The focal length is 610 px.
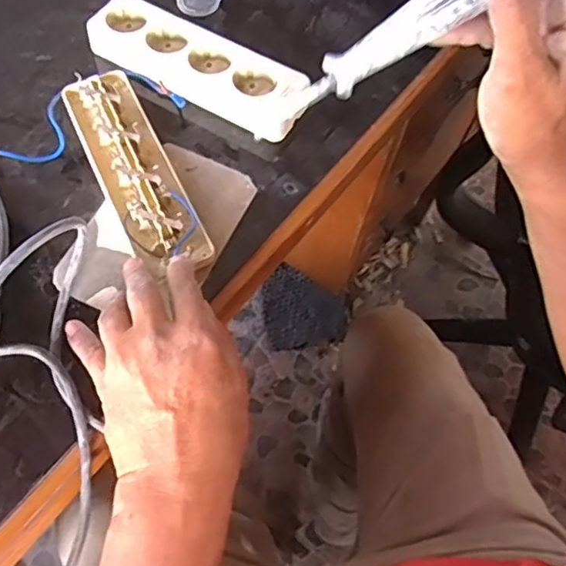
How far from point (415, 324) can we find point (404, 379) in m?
0.087

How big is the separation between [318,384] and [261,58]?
800mm

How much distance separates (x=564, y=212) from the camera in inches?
14.51

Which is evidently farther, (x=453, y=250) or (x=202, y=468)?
(x=453, y=250)

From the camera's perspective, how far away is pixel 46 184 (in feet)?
1.539

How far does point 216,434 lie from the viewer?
34.8 cm

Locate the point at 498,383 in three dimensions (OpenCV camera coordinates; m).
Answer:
(0.402, 0.184, 1.205)

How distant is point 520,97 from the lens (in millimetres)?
324

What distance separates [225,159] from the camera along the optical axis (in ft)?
1.620

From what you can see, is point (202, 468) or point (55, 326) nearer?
point (202, 468)

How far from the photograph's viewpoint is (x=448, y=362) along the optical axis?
28.26 inches

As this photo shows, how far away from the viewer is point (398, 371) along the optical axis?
702mm

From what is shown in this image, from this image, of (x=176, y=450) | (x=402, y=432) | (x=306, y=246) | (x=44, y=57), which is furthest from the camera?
(x=306, y=246)

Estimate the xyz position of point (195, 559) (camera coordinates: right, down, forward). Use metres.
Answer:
(-0.046, 0.142, 0.327)

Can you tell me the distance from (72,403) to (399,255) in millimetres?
1042

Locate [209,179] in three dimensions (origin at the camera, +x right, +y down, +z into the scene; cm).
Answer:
(-6.0, -8.4, 48.4)

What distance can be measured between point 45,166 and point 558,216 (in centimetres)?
37.3

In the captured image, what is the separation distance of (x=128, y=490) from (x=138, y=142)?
26.5 centimetres

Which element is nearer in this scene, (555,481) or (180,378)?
(180,378)

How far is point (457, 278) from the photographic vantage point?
51.25 inches

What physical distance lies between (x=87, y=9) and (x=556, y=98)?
440mm

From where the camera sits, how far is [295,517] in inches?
43.48

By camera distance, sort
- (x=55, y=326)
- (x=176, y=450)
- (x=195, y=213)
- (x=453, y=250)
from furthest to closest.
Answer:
(x=453, y=250)
(x=195, y=213)
(x=55, y=326)
(x=176, y=450)
